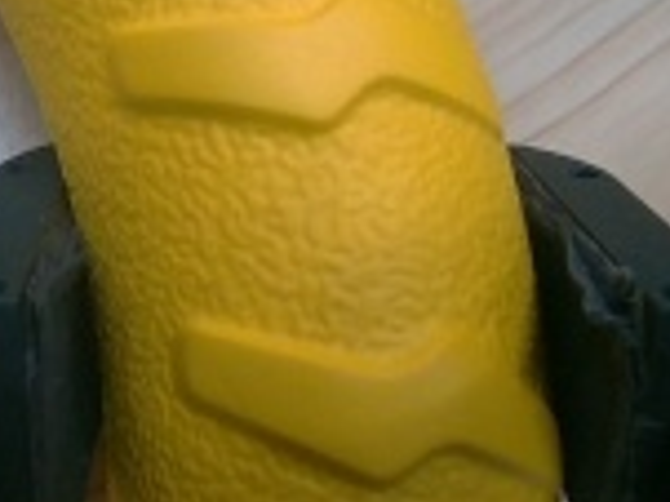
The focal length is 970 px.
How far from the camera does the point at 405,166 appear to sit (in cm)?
7.6

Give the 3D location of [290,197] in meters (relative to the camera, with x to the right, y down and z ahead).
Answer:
(-0.004, -0.004, 0.074)

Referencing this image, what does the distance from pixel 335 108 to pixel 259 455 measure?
0.089 ft

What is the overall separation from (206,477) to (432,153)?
0.103 ft

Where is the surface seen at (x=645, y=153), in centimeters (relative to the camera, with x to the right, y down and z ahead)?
(4.3, -1.4, 13.9)

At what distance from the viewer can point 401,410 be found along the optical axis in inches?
2.89

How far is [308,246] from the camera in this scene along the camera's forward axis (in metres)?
0.07

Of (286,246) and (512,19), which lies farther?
(512,19)

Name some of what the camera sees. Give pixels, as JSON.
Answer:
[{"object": "yellow ring", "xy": [295, 237]}]

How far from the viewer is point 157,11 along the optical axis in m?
0.08

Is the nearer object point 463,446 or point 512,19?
point 463,446

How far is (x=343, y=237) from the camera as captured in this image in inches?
2.92

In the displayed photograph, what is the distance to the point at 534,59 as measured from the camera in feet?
0.45

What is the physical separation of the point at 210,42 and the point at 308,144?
0.01 meters

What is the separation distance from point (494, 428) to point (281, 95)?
0.102 feet

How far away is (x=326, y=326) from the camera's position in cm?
7.4

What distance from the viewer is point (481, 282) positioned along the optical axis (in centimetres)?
8.0
